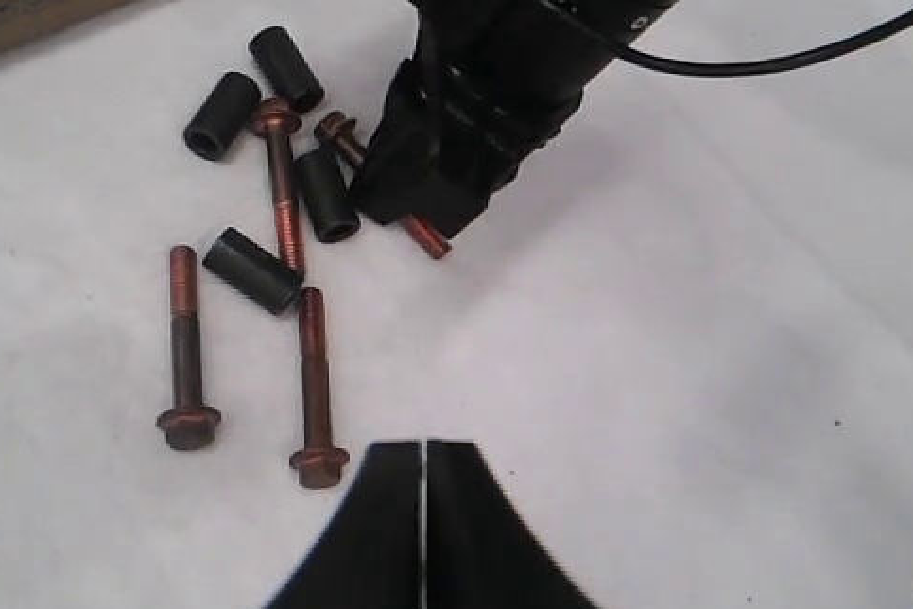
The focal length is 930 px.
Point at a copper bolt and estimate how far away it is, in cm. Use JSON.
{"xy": [322, 462], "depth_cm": 29.9}
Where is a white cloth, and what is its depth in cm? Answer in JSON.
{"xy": [721, 341], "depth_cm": 40.2}
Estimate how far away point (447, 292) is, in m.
0.36
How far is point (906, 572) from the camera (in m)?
0.38
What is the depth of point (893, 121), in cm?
51.3
